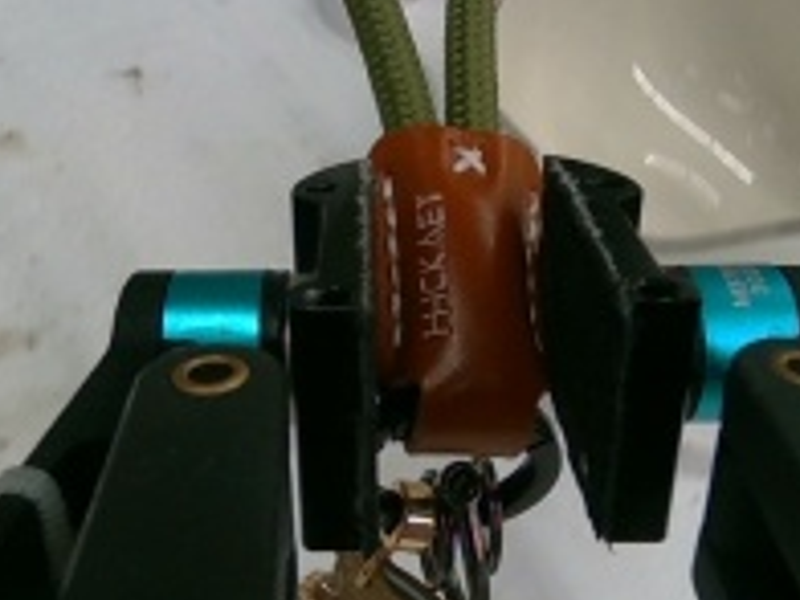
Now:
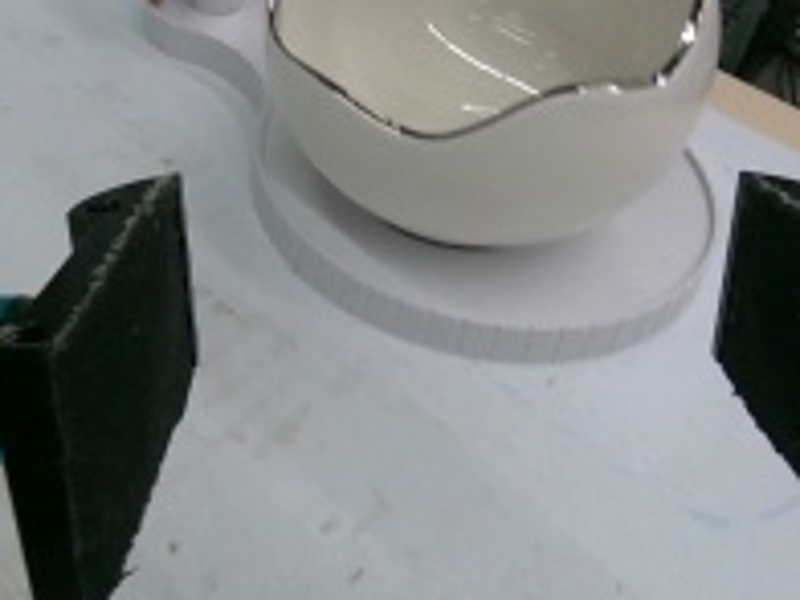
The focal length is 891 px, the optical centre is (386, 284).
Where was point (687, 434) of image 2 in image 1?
out of view
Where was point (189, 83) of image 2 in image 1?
[358, 74]
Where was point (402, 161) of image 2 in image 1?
hidden
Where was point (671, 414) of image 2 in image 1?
out of view
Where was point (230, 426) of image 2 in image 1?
hidden
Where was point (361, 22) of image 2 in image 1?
[563, 57]
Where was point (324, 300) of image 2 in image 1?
hidden
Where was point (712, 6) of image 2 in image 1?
out of view
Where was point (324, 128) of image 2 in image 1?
hidden
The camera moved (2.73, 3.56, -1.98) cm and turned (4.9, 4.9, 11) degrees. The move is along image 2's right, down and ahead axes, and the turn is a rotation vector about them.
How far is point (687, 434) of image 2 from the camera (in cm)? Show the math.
Match in image 1: out of view, so can't triangulate
Depth by eye ≈ 25.9 cm
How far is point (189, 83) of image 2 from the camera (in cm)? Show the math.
Match in image 1: (358, 74)
Lens distortion: small
Without the rotation = (358, 74) rotated by (-4.9, -4.9, -11) degrees = (251, 168)
Shift in y = 168 - 83 = 85 px
Pixels from centre = 168 - 284 = -116 px
Depth = (focal length × move down - pixels from centre × move ahead) / shift = (891 × 3.56 - (-116) × (-1.98)) / 85 = (3171.96 - 229.68) / 85 = 2942.28 / 85 = 34.6 cm
